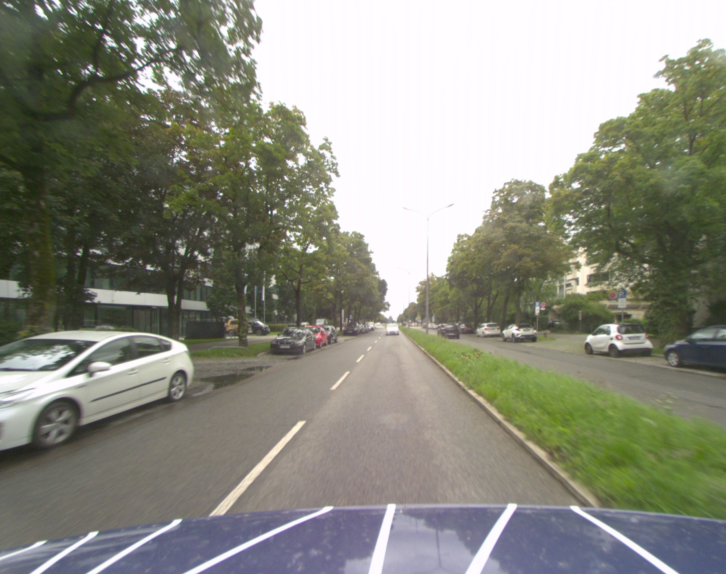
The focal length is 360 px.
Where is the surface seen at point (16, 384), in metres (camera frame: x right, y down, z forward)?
(-4.58, 1.32, 5.05)

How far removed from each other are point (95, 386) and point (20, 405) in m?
0.99

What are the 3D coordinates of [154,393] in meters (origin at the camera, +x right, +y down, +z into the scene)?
(-3.92, 2.04, 6.96)

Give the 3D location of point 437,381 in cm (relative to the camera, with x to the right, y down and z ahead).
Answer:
(208, 259, 943)

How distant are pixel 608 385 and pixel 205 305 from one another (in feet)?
163

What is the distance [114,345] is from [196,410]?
196 centimetres

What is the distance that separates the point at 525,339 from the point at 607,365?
47.5 ft

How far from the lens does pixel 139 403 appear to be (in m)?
6.55

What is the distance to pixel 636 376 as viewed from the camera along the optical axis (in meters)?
10.0

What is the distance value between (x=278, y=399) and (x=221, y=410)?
1.32 meters

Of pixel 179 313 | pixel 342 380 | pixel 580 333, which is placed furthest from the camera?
pixel 580 333

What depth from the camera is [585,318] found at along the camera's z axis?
36200mm

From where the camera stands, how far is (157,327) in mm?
40720

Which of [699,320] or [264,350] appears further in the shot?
[699,320]

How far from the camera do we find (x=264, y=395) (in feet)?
28.3

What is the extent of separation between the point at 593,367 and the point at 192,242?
2310 centimetres

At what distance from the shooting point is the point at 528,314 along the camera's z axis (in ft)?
189

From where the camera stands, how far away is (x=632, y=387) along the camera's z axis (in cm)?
829

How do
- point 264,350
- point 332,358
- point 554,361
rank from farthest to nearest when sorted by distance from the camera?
point 264,350 > point 332,358 > point 554,361

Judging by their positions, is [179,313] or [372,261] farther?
[372,261]

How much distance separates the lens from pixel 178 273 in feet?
90.1

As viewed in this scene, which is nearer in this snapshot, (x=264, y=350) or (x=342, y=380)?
(x=342, y=380)

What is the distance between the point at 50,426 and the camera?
4.92 m
